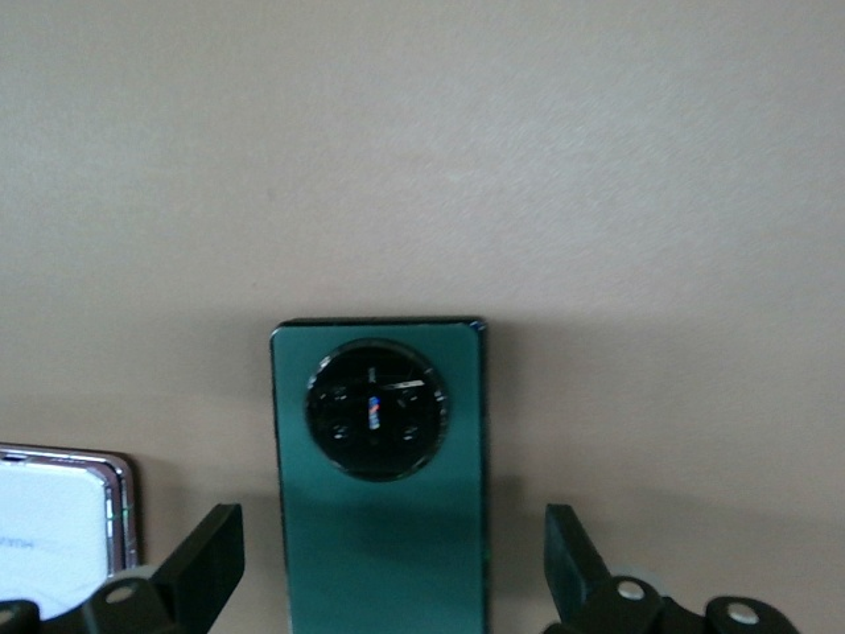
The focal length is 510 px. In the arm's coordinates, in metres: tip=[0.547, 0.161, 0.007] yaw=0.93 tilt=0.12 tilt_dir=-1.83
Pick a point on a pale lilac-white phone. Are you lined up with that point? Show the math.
Pale lilac-white phone: at (61, 522)
Going straight down, the gripper lands at: (397, 508)
Offset right in the picture ≈ -0.117 m
Offset up in the picture ≈ -0.006 m
Picture right, in the arm's axes = (cos(yaw), sin(yaw)) = (cos(0.93), sin(0.93)) = (0.598, 0.802)
Picture up, in the arm's axes = (-sin(yaw), cos(yaw)) = (-0.802, 0.598)
Move = offset right × picture right + offset up × picture up = -0.117 × (0.598, 0.802) + (-0.006) × (-0.802, 0.598) = (-0.065, -0.097) m
Target = tip + move = (0.547, 0.161) + (-0.065, -0.097) = (0.482, 0.064) m
Distance to move = √((-0.065)² + (-0.097)²) = 0.117 m
Lined up (within 0.02 m)? 0.117 ≥ 0.02, so no
